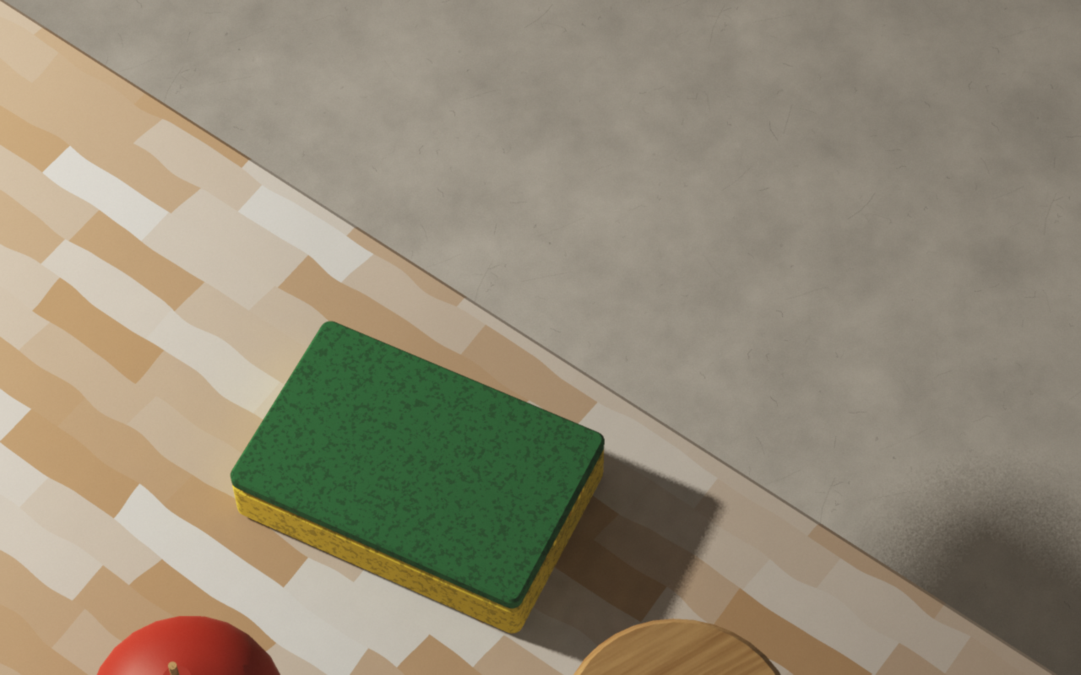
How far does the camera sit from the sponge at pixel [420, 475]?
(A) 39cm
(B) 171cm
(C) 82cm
C

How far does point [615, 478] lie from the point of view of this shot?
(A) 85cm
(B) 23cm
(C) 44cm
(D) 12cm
A

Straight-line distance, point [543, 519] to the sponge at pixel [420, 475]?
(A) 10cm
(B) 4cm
B

